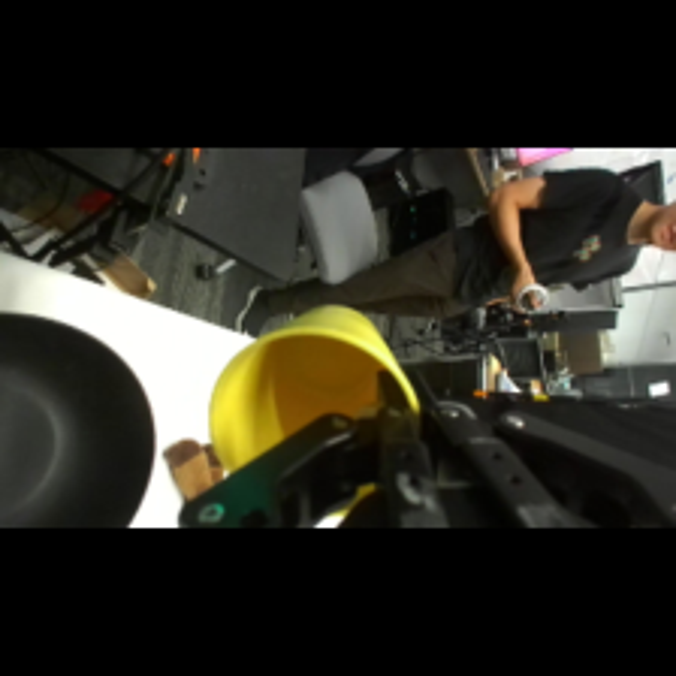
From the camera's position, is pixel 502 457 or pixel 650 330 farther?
pixel 650 330

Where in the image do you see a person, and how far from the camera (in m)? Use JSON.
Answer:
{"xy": [565, 233], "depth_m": 1.102}

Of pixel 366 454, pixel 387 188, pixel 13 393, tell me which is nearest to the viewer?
pixel 366 454

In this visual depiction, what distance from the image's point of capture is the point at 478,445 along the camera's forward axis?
0.303ft

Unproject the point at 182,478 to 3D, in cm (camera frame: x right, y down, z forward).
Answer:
(-14.2, 12.4, 33.1)

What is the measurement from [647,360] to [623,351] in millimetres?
214

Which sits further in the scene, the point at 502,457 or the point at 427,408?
the point at 427,408

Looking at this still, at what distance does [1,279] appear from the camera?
250 millimetres

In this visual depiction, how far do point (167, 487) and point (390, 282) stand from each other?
1116mm

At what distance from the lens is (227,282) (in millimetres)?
1424

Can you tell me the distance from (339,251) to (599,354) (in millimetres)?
2354

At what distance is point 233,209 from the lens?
2.066 ft

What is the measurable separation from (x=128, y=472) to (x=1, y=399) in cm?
9.4

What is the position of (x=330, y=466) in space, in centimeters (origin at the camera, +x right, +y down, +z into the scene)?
(-0.2, 3.6, 10.5)

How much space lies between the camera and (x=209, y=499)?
0.082 m

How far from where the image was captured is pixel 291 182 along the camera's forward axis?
77.2 centimetres

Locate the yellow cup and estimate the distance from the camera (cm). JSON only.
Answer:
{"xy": [306, 396], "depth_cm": 19.5}

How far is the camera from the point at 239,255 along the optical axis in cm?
63.2

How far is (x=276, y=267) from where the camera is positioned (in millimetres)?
705

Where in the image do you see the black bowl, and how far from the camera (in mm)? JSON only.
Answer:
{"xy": [61, 424], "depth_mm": 268}
